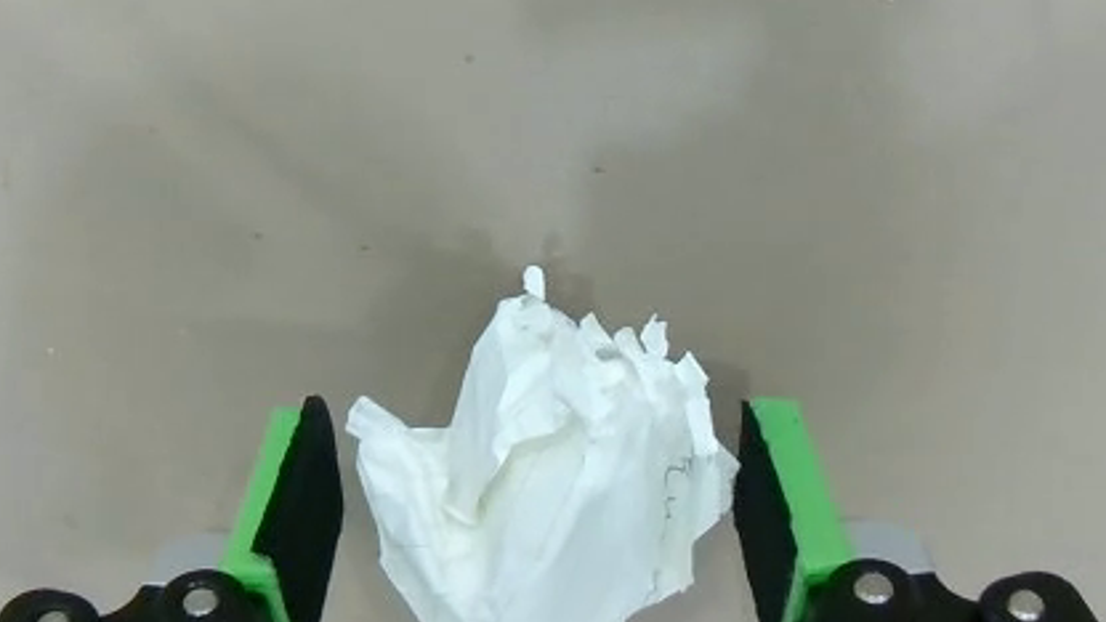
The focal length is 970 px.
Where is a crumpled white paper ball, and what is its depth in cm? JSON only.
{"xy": [546, 517], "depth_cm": 11.6}
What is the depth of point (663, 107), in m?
0.143
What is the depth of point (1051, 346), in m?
0.141
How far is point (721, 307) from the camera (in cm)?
14.9
